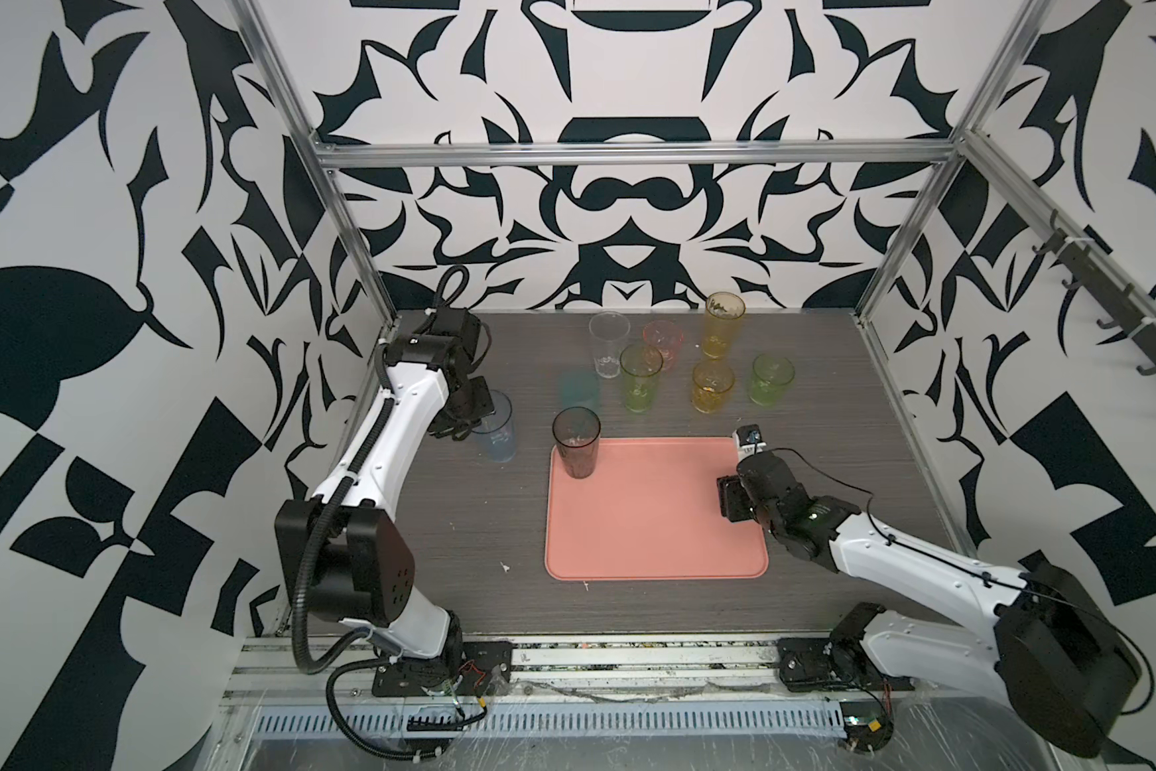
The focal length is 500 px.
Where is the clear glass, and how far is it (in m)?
(609, 340), 1.045 m
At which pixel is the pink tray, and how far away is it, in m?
(648, 509), 0.936 m
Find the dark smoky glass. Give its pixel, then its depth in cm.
(577, 431), 87.6 cm
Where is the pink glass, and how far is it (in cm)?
(667, 345), 116.0 cm
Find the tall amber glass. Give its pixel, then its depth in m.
(723, 314), 1.136 m
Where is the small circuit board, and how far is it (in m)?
(866, 726), 0.717 m
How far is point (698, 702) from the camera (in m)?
0.731
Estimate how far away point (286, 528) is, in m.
0.430
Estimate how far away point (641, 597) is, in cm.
82.8
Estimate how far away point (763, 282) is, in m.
1.232
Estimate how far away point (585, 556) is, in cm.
85.9
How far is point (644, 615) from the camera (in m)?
0.812
